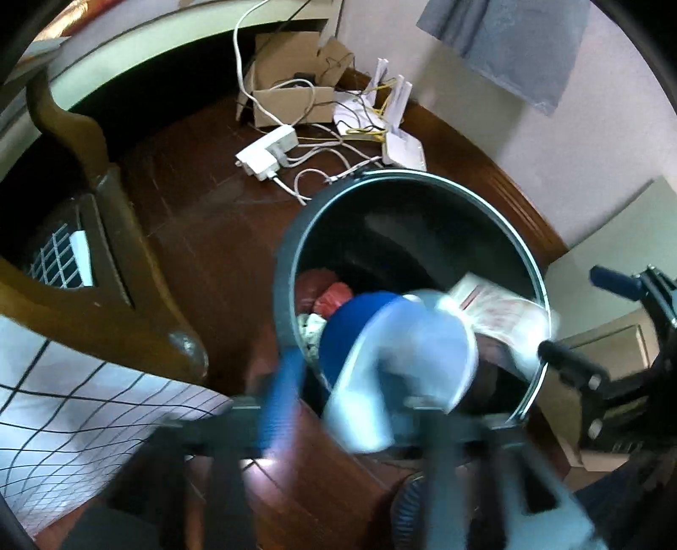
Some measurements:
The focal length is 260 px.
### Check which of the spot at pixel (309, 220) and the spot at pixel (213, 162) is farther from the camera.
That's the spot at pixel (213, 162).

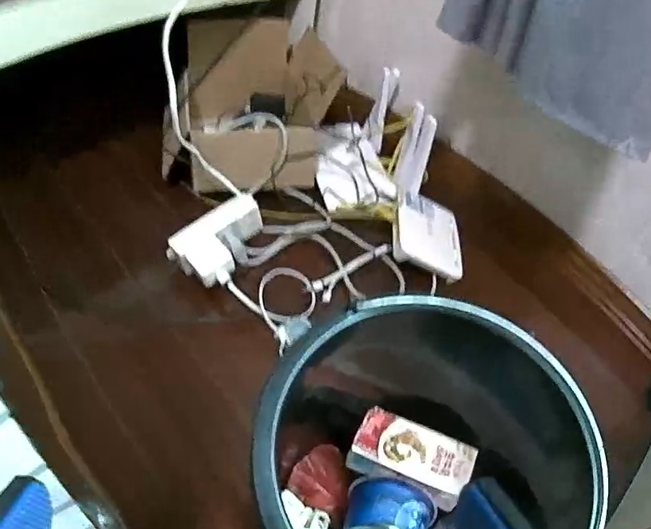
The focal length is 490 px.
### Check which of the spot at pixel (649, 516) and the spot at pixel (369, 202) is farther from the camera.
That's the spot at pixel (369, 202).

